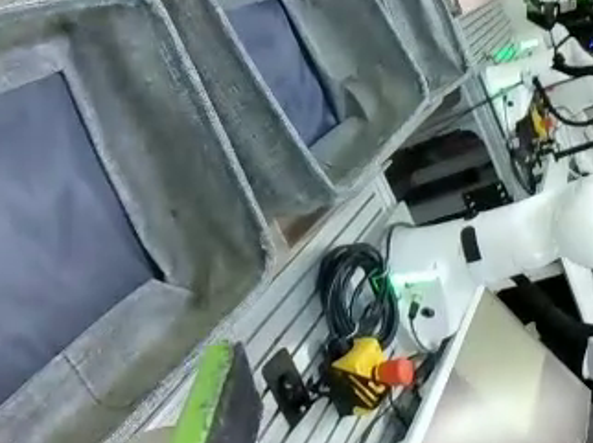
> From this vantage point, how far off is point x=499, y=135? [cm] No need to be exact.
~201 cm
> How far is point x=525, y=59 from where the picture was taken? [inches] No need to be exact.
~81 in
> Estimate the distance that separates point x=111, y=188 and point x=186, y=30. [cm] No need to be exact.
~13 cm
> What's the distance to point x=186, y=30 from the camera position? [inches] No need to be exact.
~19 in
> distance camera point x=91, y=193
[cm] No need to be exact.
~45 cm
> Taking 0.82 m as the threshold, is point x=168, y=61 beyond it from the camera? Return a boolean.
false
